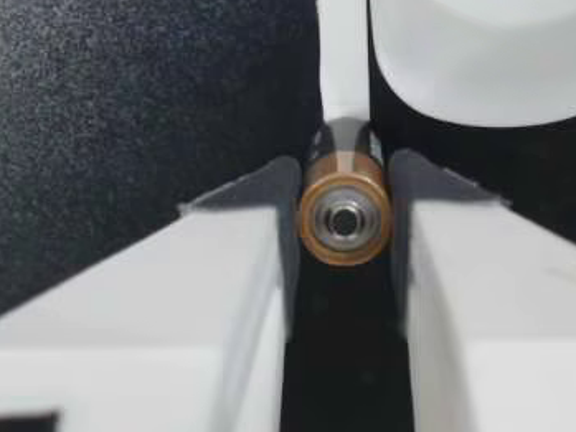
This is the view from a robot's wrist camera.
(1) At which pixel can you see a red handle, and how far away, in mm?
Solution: No red handle in view, so I can't say.
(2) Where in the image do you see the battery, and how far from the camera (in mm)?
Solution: x=344, y=215, 131mm
